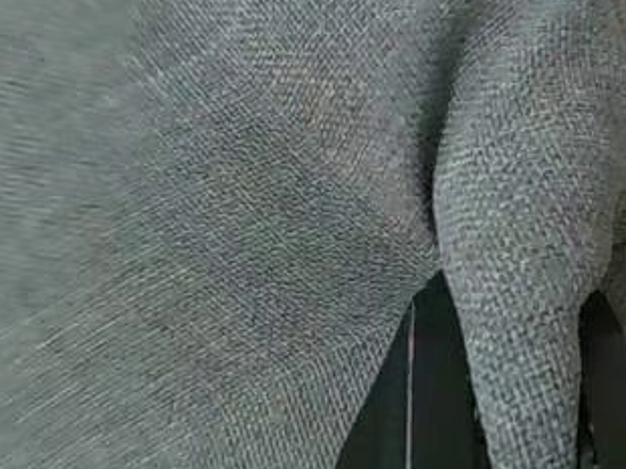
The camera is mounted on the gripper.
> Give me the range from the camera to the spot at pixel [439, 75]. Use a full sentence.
From where the picture was taken, the spot at pixel [439, 75] is about 103 millimetres away.
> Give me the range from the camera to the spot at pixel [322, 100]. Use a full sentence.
From where the picture was taken, the spot at pixel [322, 100] is about 111 millimetres away.
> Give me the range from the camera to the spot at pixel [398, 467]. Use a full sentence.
From where the picture was taken, the spot at pixel [398, 467] is about 73 millimetres away.
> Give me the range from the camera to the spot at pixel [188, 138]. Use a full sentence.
From where the picture was taken, the spot at pixel [188, 138] is about 125 millimetres away.
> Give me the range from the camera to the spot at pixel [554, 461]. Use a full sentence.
From where the picture was taken, the spot at pixel [554, 461] is about 74 millimetres away.
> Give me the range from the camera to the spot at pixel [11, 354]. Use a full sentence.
From where the picture was taken, the spot at pixel [11, 354] is about 139 millimetres away.
